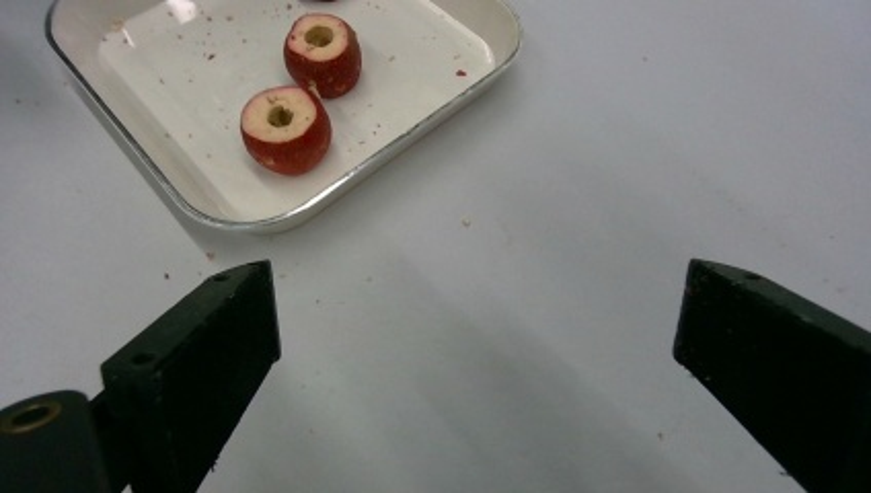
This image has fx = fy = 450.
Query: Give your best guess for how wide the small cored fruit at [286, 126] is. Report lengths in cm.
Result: 3.0 cm
